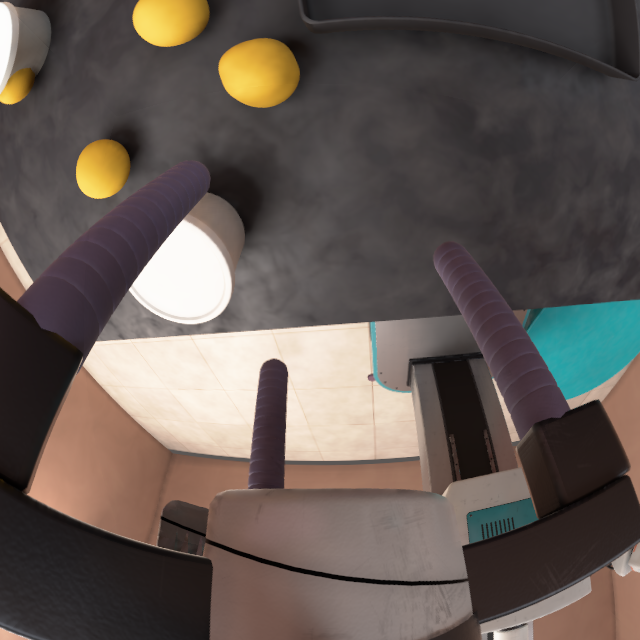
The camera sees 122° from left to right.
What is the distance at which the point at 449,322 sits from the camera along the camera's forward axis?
2.619 feet

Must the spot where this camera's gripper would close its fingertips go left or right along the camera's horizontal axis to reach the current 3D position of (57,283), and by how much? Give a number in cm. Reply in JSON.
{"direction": "left", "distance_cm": 3.7}

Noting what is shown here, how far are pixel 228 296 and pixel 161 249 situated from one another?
0.064 m

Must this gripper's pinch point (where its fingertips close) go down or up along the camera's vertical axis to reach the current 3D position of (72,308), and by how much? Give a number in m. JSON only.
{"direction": "down", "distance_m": 0.020}

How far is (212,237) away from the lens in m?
0.192

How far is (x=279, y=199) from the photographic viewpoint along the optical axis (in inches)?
9.59

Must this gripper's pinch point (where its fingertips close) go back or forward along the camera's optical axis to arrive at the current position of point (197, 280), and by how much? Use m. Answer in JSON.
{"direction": "forward", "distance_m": 0.077}

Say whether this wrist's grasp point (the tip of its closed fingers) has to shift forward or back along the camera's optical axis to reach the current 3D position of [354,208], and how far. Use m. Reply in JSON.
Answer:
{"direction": "forward", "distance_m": 0.106}

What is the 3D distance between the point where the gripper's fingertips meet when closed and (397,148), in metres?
0.148

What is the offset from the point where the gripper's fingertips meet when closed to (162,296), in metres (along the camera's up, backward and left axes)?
(-0.002, -0.090, 0.127)

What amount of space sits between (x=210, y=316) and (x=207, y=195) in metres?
0.105

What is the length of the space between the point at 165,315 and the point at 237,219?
106 millimetres

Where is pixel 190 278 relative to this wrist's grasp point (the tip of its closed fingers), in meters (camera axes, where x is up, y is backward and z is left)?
(0.010, -0.076, 0.093)

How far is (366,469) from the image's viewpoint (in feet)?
7.035

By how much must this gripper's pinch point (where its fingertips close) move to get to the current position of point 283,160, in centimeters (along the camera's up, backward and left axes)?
(10.8, -8.1, 2.4)

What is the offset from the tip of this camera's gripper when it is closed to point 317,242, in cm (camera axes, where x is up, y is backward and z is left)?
(4.9, -13.1, -0.4)

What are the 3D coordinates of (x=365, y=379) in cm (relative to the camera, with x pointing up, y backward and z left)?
(-28.6, -141.5, -21.8)

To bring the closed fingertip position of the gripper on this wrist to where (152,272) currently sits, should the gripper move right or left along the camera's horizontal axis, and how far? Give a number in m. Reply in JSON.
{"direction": "left", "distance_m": 0.128}

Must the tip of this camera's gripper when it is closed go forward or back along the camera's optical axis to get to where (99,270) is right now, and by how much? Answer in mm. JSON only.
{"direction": "back", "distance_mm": 95}

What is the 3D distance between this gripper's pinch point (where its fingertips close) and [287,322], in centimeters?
20.5
